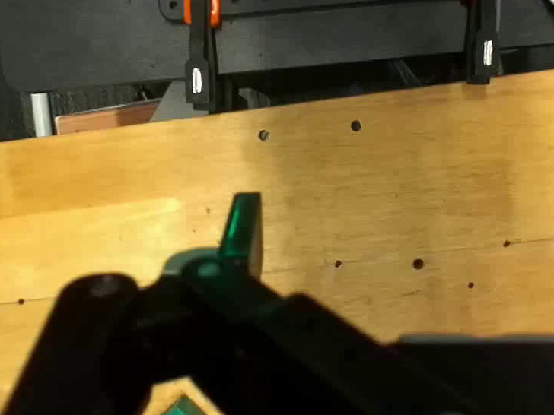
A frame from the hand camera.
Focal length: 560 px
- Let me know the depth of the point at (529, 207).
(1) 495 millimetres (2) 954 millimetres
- (1) 495 millimetres
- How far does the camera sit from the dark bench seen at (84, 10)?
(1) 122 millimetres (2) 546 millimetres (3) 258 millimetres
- (2) 546 millimetres
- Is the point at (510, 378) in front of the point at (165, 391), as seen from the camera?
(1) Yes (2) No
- (1) Yes
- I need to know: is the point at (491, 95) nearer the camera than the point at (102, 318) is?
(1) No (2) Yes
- (1) No
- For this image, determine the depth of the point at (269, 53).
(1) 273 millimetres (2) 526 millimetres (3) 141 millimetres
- (2) 526 millimetres
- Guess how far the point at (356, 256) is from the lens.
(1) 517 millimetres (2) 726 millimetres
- (1) 517 millimetres
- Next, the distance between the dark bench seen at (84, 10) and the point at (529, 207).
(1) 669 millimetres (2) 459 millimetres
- (2) 459 millimetres
